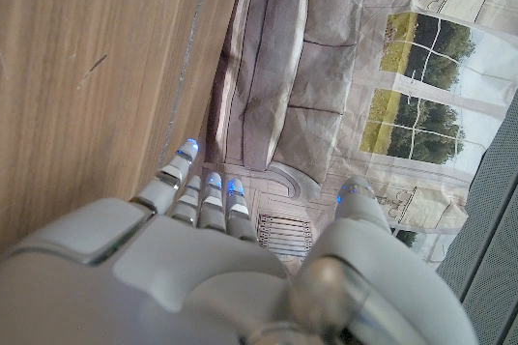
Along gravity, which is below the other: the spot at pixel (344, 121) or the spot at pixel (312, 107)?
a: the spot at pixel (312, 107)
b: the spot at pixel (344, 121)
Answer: a
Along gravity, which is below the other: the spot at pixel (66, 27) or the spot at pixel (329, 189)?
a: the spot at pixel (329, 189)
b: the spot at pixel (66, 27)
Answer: b
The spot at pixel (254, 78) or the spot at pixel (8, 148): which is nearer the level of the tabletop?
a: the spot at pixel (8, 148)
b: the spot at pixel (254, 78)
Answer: a
